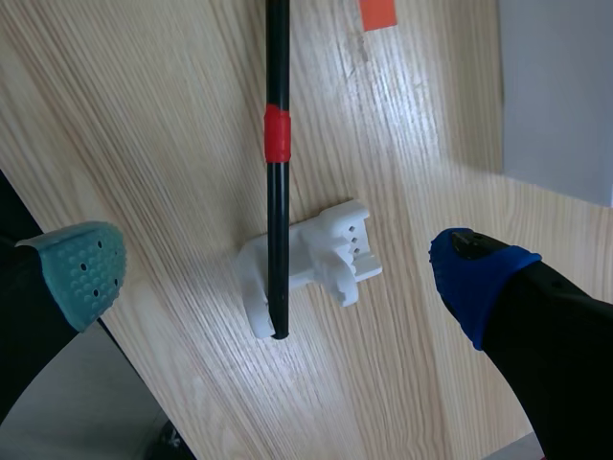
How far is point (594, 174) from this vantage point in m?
0.194

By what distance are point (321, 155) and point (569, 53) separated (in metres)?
0.136

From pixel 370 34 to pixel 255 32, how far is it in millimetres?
64

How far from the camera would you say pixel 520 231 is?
0.945 feet

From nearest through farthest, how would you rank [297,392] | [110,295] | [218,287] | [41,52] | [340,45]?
[110,295] → [41,52] → [340,45] → [218,287] → [297,392]

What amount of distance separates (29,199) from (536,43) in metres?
0.279

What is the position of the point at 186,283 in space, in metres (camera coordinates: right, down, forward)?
(-0.078, 0.034, 0.230)

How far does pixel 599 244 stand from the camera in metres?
0.316

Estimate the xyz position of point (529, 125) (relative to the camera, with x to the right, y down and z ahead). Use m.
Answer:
(0.131, -0.062, 0.225)

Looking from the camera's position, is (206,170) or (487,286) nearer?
(487,286)

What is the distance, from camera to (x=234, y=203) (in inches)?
8.72

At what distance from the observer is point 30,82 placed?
0.171 metres

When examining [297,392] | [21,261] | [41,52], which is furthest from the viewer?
[297,392]

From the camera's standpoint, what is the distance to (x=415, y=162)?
243 mm

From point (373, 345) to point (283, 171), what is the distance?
0.167 meters

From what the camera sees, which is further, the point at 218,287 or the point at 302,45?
the point at 218,287

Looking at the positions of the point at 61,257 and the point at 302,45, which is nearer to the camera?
the point at 61,257

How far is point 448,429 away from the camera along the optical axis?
1.169ft

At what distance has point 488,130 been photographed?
24.8 cm

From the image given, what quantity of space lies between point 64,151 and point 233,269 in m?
0.111

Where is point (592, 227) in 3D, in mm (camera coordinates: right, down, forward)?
(232, 0, 306)

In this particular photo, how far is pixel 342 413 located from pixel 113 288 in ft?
0.843

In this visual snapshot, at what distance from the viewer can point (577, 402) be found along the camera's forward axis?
0.213ft
